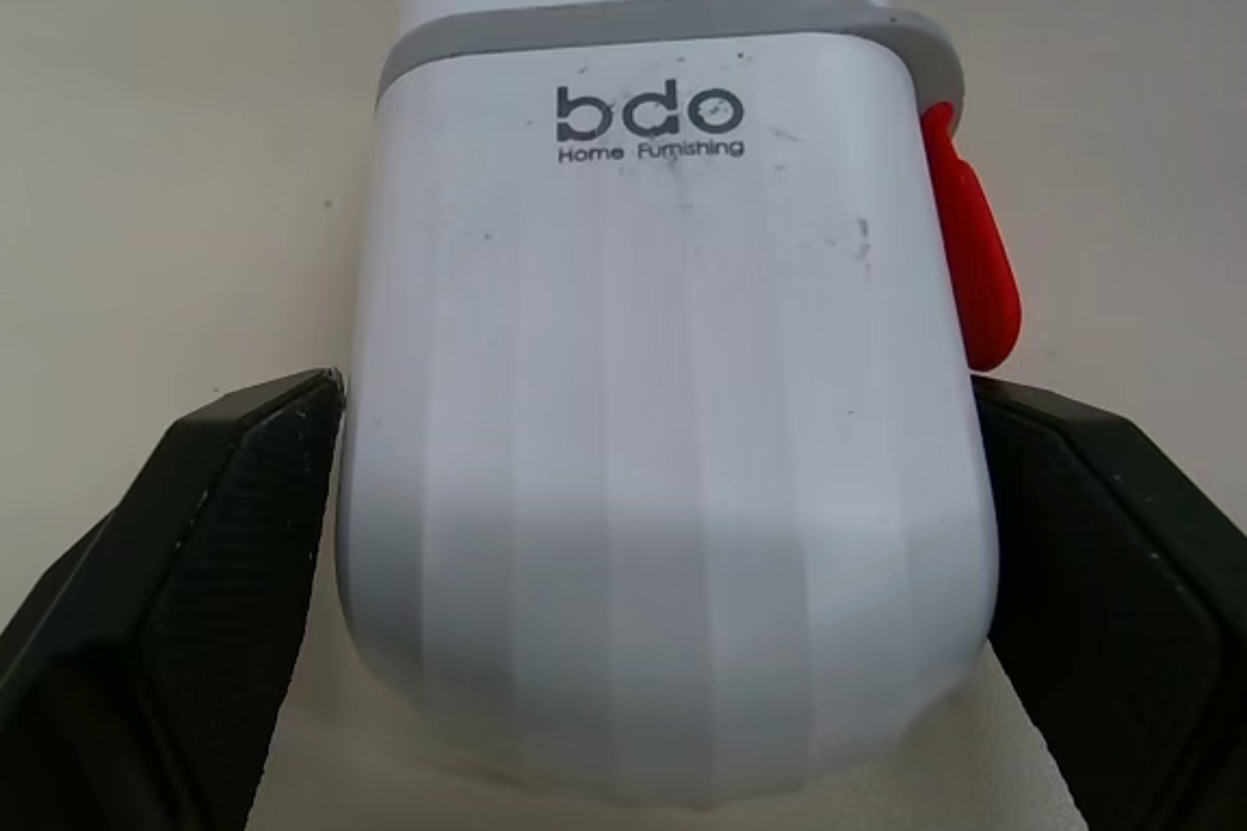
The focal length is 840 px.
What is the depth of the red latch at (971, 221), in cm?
10.1
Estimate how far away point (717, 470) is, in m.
0.070
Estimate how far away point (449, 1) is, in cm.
10.1
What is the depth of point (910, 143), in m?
0.089
